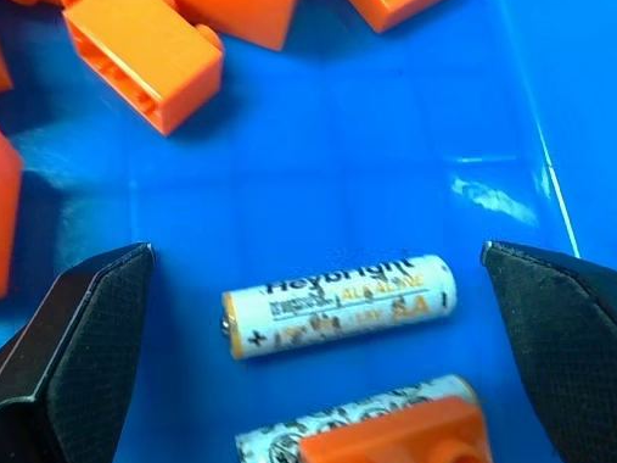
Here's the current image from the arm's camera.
What's the span of the battery seen at x=270, y=318 along its longest direction? Measure in centimetres. Answer in JSON.
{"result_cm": 4.9}
Quick check: width of the battery seen at x=270, y=318? Measure in centimetres. Answer in JSON.
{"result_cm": 1.3}
In the actual world, the battery seen at x=270, y=318 is how far from the orange brick seen at x=163, y=62? Measure in centimetres. Answer in JSON.
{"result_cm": 5.7}
I'd like the distance from the camera to the battery seen at x=270, y=318. Measure in centimetres. Answer in JSON.
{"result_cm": 9.2}
